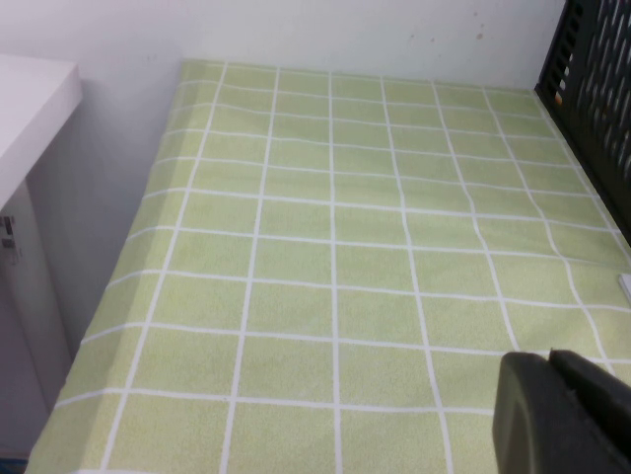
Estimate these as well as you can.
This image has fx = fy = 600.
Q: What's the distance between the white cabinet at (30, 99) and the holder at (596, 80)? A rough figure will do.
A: around 46 cm
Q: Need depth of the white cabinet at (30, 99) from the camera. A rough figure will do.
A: around 49 cm
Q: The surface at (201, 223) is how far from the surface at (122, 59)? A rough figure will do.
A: around 26 cm
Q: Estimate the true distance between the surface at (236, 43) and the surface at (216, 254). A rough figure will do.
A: around 28 cm
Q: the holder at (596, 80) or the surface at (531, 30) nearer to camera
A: the holder at (596, 80)
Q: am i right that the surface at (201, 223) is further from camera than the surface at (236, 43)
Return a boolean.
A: false
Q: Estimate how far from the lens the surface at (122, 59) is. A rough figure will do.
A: around 56 cm
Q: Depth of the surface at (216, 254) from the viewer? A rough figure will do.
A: around 36 cm
